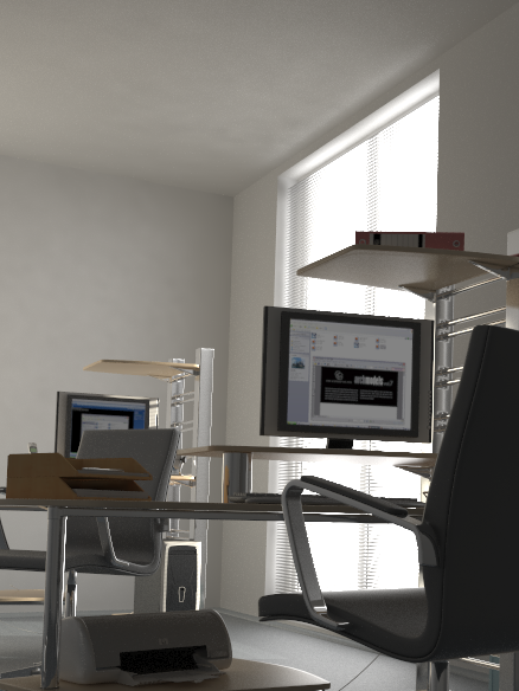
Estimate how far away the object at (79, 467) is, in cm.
271.4
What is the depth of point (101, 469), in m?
2.644
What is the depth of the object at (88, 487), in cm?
271.1
